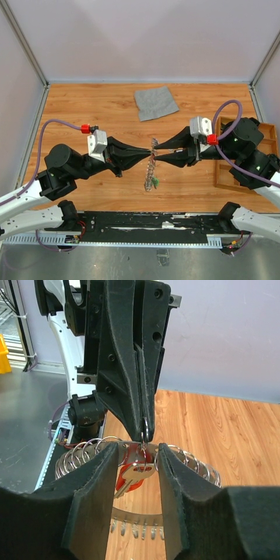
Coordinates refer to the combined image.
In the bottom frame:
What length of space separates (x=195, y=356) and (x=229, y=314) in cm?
16.8

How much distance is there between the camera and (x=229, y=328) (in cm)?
71.9

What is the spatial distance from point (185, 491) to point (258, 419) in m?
0.828

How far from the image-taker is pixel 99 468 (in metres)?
0.099

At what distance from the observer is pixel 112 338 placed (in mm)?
166

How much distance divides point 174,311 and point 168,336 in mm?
83

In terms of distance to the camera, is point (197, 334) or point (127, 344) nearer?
point (127, 344)

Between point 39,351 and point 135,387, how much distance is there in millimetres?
760

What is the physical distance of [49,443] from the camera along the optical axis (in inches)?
24.08

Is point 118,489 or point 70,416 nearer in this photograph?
point 118,489

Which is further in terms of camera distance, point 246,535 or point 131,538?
point 131,538

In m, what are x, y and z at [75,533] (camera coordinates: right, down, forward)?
(-0.017, 0.031, 0.062)

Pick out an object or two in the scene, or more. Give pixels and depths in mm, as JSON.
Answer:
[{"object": "red-tagged key", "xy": [132, 475], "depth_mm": 163}]

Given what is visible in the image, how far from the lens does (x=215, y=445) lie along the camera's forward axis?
0.686 meters

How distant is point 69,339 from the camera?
1.663 ft

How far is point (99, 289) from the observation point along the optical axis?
17.2 cm

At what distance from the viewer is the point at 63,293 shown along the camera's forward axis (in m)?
0.389

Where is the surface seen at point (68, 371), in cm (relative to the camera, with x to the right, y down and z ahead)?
(-16.0, -10.8, 51.3)
